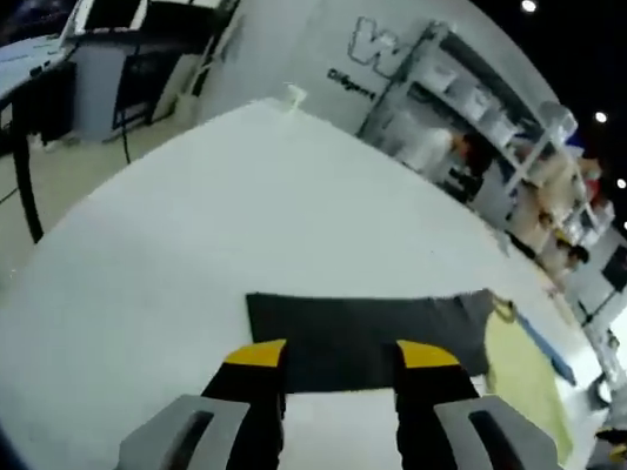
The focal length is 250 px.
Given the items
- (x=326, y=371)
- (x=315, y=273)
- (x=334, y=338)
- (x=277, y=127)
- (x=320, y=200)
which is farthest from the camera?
(x=277, y=127)

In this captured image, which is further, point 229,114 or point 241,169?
point 229,114

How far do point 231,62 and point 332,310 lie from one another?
7.822 ft

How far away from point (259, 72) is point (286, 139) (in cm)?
194.4

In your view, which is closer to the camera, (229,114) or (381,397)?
(381,397)

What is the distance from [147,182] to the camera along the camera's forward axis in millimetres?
235

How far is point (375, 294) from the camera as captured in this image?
332 mm

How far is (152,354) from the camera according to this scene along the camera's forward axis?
13.9 cm

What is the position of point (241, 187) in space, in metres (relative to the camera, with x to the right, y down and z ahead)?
(-0.098, -0.064, 0.326)

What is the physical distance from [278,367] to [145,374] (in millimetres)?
124

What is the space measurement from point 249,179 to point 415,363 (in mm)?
326

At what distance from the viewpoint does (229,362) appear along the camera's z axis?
83mm

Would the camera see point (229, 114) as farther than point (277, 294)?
Yes

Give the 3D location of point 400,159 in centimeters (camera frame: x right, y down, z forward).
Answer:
(50.9, -45.2, 136.8)

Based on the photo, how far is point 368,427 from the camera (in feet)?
0.603

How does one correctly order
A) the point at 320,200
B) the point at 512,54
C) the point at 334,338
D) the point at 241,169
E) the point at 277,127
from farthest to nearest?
the point at 512,54 > the point at 277,127 > the point at 320,200 > the point at 241,169 > the point at 334,338

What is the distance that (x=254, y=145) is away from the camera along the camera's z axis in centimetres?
42.9

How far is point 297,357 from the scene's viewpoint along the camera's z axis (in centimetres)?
20.4

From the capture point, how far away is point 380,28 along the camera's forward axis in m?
1.694

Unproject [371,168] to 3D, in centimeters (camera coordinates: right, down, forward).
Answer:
(17.4, -20.4, 73.2)

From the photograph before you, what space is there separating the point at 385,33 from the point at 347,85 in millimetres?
682

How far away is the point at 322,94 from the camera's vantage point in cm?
217.8

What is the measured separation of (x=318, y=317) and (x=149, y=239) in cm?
18.6
